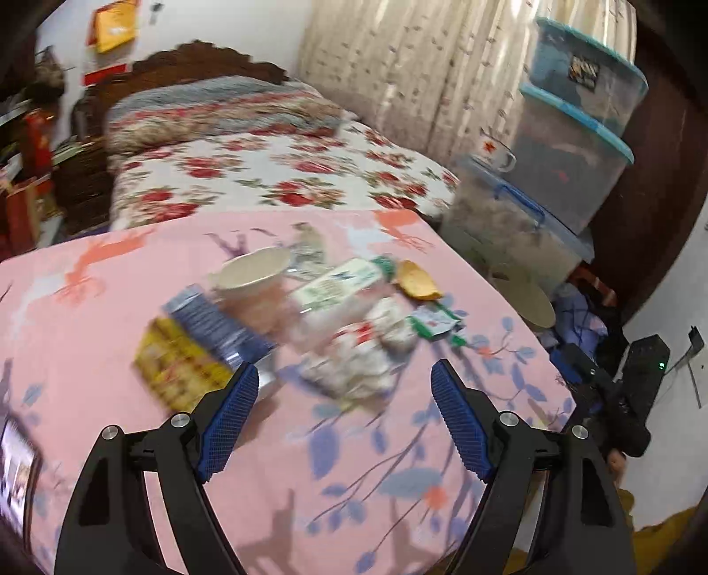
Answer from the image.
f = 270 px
Can you see whether the mug at pixel (x=494, y=153) or the point at (x=401, y=369) is farther from the camera?

the mug at pixel (x=494, y=153)

Looking at this photo, would you say the floral cover at pixel (x=275, y=177) is nearer to the camera than the orange peel at pixel (x=416, y=281)? Return a boolean.

false

Of the plastic bottle at pixel (x=341, y=288) and the point at (x=200, y=104), which is a longer way from the camera?

the point at (x=200, y=104)

Determine whether the pink patterned cloth at pixel (x=133, y=283) is positioned at a distance of less than 200 mm from the camera. Return a boolean.

false

Is the point at (x=539, y=264) farther from the camera than the green-white packet at pixel (x=436, y=323), or is it the other way around?

the point at (x=539, y=264)

